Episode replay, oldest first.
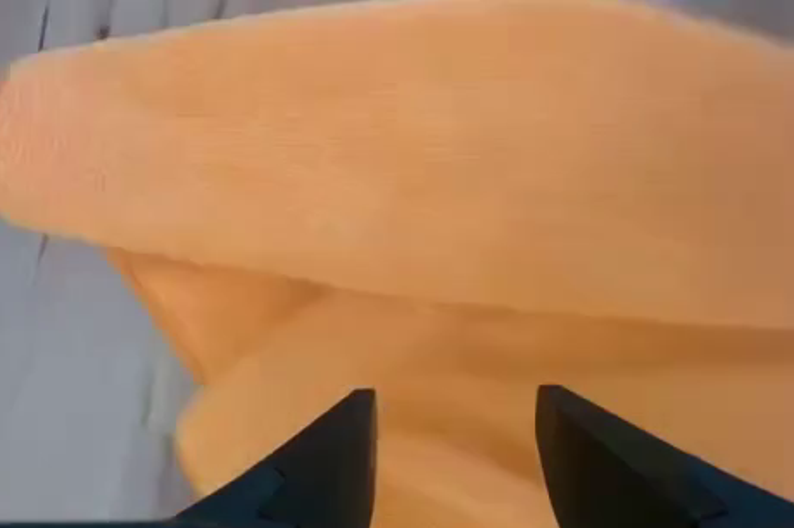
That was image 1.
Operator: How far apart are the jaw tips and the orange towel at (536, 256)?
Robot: 66 mm
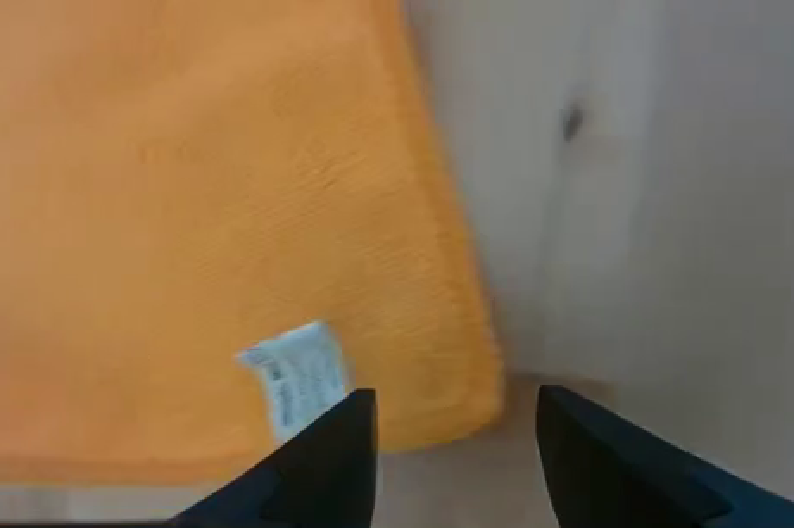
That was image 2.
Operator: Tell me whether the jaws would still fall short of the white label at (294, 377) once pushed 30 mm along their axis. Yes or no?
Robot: no
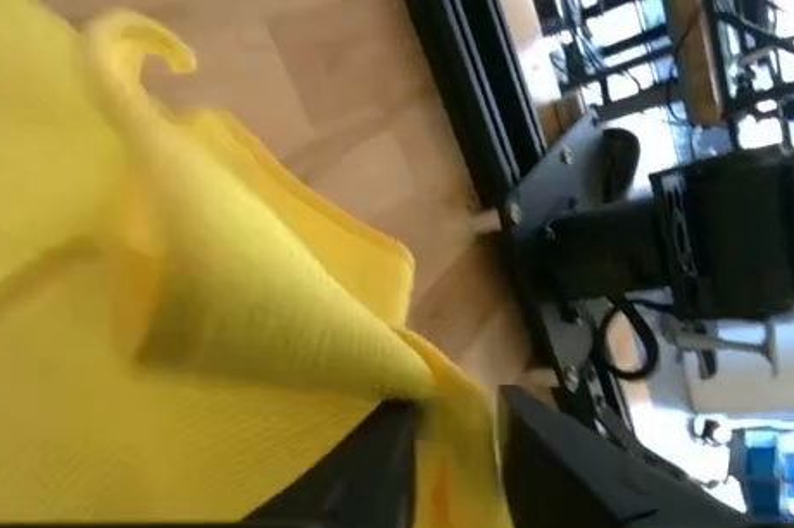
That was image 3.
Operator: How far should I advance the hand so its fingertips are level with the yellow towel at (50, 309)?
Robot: 30 mm
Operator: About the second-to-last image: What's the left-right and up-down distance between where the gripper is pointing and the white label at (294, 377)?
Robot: left 34 mm / up 0 mm
